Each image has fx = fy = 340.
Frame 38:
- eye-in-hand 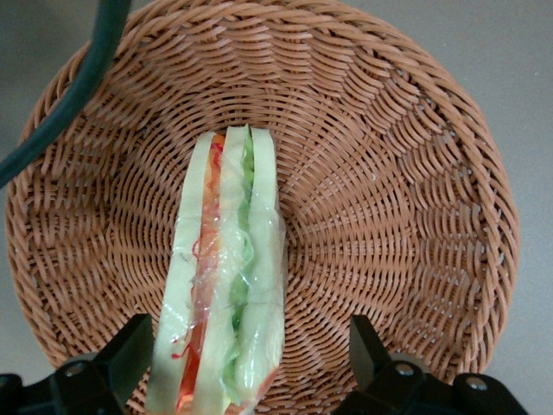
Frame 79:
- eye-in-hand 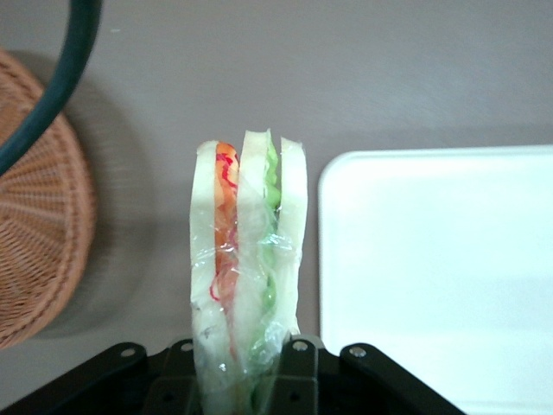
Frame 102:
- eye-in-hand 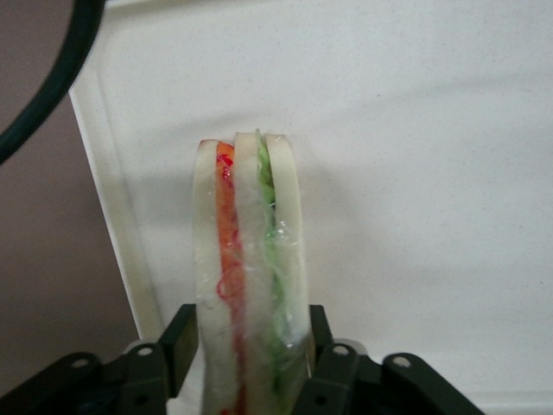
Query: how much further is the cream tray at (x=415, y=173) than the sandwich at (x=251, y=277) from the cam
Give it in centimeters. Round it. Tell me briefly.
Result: by 4 cm
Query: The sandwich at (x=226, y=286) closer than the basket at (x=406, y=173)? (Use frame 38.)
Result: Yes.
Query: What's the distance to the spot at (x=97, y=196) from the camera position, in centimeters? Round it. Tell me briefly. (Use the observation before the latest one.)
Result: Close to 33 cm.
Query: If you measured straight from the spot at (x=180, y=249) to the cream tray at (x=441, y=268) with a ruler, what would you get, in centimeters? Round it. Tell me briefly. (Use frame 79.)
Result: Looks like 25 cm.
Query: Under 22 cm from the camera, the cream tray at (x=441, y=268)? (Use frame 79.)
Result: No.
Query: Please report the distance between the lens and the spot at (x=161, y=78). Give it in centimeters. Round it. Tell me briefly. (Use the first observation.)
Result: 20 cm or so.
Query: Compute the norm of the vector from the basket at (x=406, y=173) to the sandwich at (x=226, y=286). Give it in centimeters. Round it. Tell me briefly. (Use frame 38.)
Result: Somewhere around 13 cm.
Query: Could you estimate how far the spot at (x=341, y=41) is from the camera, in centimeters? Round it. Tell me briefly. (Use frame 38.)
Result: 17 cm.
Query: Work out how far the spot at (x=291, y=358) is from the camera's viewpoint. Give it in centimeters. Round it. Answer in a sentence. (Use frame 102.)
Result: I'd estimate 13 cm.
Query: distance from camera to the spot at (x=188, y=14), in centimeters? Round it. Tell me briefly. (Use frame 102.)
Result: Roughly 17 cm from the viewpoint.
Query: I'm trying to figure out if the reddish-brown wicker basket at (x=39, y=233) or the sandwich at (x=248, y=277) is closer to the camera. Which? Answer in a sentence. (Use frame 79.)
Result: The closer one is the sandwich.
